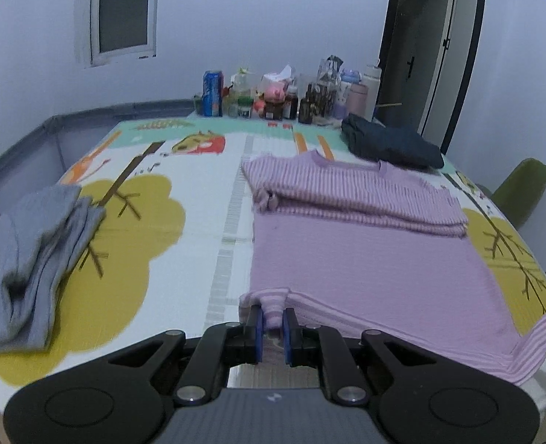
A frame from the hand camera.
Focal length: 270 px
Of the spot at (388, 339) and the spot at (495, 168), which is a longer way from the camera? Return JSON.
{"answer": "spot at (495, 168)"}
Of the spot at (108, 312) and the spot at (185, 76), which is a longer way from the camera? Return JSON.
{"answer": "spot at (185, 76)"}
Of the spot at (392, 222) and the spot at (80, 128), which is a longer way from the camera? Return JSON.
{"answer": "spot at (80, 128)"}
